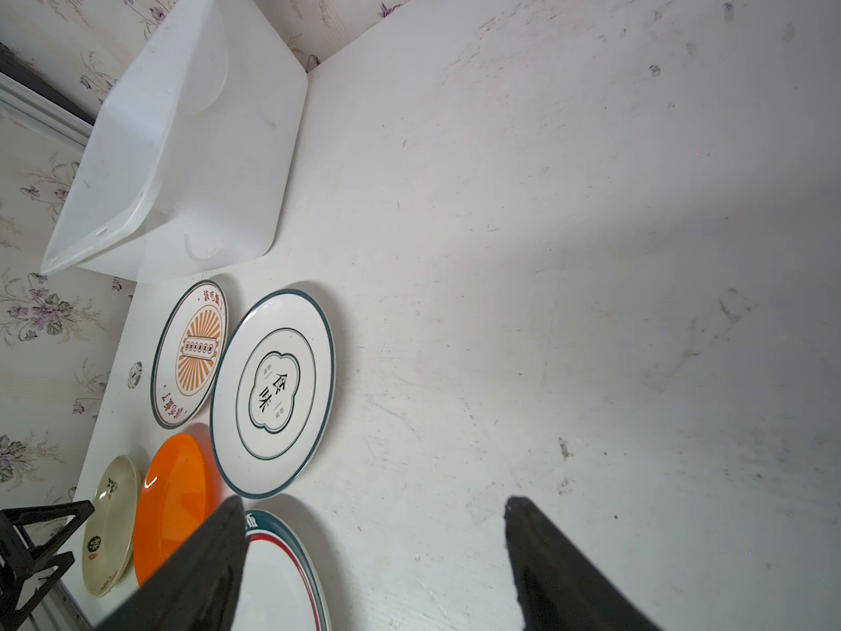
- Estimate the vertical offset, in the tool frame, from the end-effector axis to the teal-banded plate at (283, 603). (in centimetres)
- The gripper's vertical error to the teal-banded plate at (283, 603), expressed in its own frame, is 22.7 centimetres down.
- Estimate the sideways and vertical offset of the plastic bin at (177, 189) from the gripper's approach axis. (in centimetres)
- The alignment correction needed for the plastic bin at (177, 189) in the end effector's frame is 17.2 centimetres to the left and 3.7 centimetres up.
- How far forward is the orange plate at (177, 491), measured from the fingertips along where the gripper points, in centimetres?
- Depth-wise, along the approach, the orange plate at (177, 491) lies in front of the fingers by 21.5 centimetres.
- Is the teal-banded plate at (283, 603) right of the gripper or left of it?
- In this image, the teal-banded plate at (283, 603) sits on the gripper's left.
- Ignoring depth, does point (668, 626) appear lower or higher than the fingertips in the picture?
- Point (668, 626) is lower in the picture.
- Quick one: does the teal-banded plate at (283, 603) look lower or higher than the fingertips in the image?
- The teal-banded plate at (283, 603) is lower in the image.
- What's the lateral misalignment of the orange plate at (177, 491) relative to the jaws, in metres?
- Measured left/right from the fingertips, the orange plate at (177, 491) sits 0.219 metres to the left.
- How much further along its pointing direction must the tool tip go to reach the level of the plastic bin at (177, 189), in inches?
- The along-axis distance from the fingertips to the plastic bin at (177, 189) works out to 10.7 inches.
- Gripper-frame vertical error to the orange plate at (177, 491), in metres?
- In the gripper frame, the vertical correction needed to align with the orange plate at (177, 491) is 0.265 metres down.
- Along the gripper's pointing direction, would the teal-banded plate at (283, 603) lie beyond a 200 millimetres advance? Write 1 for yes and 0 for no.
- 0
